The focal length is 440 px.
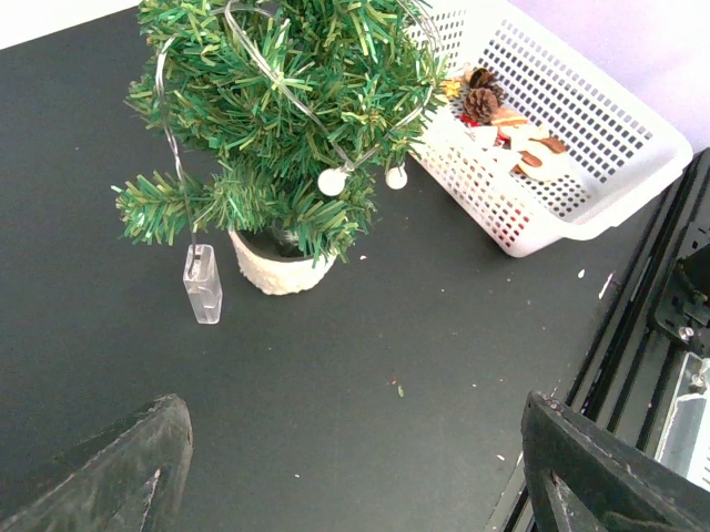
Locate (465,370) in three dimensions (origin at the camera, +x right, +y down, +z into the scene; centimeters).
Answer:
(10.3, 9.4, 40.4)

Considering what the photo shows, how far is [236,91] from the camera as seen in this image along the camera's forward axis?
0.211 metres

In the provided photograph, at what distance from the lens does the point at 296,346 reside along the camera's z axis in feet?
1.260

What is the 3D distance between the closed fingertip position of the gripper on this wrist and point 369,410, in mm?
285

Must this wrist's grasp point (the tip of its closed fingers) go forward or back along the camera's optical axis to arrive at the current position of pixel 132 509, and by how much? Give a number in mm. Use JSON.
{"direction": "back", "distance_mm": 20}

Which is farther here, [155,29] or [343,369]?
[343,369]

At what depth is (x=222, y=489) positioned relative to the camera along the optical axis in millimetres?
317

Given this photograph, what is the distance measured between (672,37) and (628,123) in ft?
0.813

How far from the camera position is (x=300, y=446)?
0.342m

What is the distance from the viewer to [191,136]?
0.242m

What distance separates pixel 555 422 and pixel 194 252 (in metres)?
0.300

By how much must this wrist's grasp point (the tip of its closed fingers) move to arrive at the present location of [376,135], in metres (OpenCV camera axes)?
(0.010, -0.099, 0.120)

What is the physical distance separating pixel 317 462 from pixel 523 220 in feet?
0.934

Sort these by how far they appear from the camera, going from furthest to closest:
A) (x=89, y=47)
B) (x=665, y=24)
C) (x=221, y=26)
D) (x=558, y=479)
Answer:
(x=665, y=24), (x=89, y=47), (x=221, y=26), (x=558, y=479)

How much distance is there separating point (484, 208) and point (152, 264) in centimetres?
33.7

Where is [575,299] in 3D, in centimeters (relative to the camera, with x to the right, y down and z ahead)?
(24.1, 3.3, 47.3)

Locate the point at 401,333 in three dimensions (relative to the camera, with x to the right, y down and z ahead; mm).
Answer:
(44, 59, 411)

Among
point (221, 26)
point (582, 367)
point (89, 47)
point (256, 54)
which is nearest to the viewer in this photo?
point (256, 54)

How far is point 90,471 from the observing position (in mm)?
64

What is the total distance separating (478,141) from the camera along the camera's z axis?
0.552 m

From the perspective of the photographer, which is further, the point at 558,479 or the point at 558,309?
the point at 558,309

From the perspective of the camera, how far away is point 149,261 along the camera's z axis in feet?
1.304

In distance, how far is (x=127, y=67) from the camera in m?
0.520

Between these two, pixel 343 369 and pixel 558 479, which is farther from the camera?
pixel 343 369

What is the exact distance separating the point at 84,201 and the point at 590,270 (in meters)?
0.543

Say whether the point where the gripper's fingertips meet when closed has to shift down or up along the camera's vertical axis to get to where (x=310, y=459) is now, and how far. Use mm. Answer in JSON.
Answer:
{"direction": "down", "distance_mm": 115}

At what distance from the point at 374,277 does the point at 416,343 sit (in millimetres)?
77
